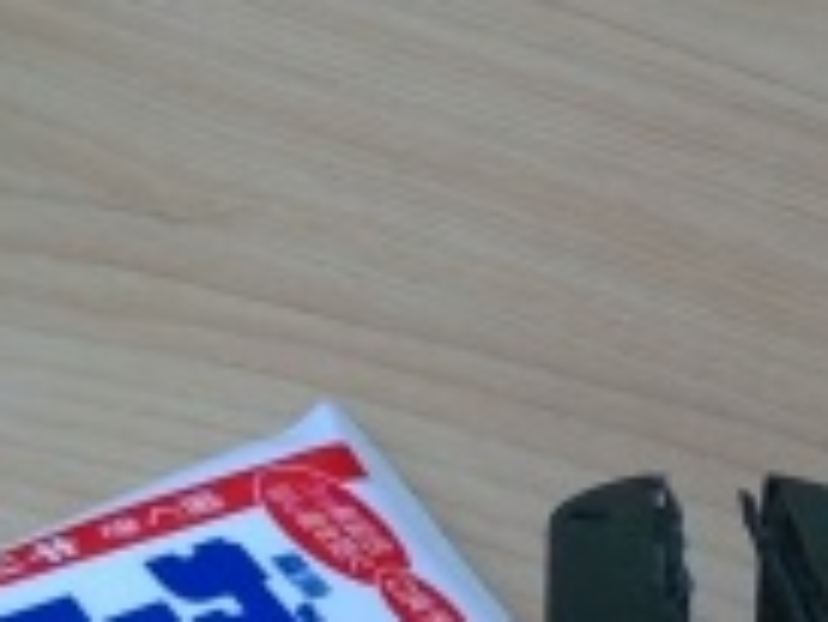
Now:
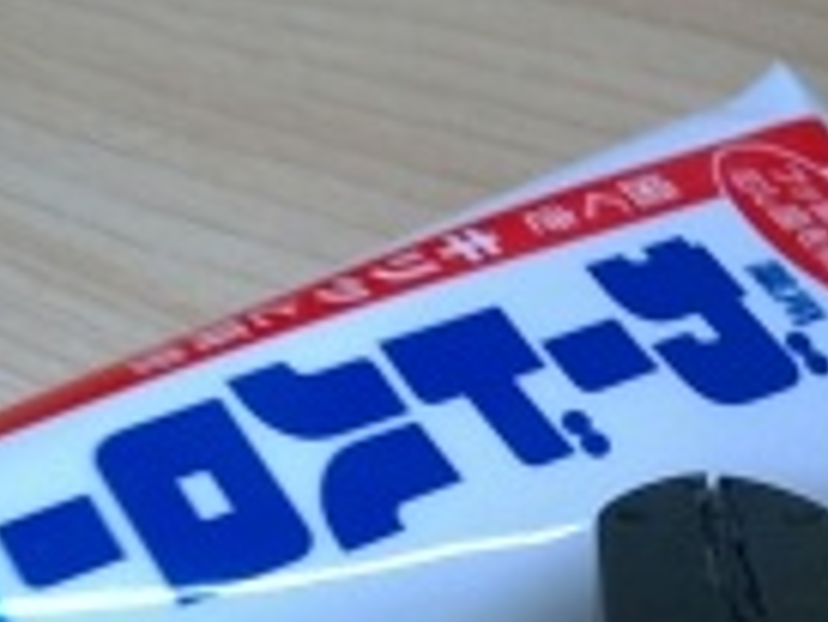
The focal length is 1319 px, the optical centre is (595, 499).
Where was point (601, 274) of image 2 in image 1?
[156, 568]
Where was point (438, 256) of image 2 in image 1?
[26, 559]
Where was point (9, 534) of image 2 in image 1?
out of view
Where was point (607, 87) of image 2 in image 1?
[201, 419]
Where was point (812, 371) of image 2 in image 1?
out of view
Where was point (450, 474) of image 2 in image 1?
out of view
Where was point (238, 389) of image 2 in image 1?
out of view
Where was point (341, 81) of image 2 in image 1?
out of view
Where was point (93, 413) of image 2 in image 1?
out of view
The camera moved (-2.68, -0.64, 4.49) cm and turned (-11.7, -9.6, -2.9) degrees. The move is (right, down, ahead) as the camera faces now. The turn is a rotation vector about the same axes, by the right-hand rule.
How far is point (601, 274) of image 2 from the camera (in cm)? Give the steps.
Same point in image 1: (156, 568)
Lens distortion: small
With the camera's turn undone = (156, 568) rotated by (11.7, 9.6, 2.9) degrees = (392, 283)
Disparity in x = 392 - 601 = -209 px
Pixels from centre = 392 - 595 = -203 px
Depth = (focal length × move right - pixels from centre × move ahead) / disparity = (1319 × (-2.68) - (-203) × 4.49) / (-209) = (-3534.92 - (-911.47)) / (-209) = -2623.45 / (-209) = 12.6 cm
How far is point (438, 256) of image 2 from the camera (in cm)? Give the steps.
Same point in image 1: (26, 559)
Lens distortion: small
With the camera's turn undone = (26, 559) rotated by (11.7, 9.6, 2.9) degrees = (272, 269)
Disparity in x = 272 - 438 = -166 px
Pixels from centre = 272 - 595 = -323 px
Depth = (focal length × move right - pixels from centre × move ahead) / disparity = (1319 × (-2.68) - (-323) × 4.49) / (-166) = (-3534.92 - (-1450.27)) / (-166) = -2084.65 / (-166) = 12.6 cm
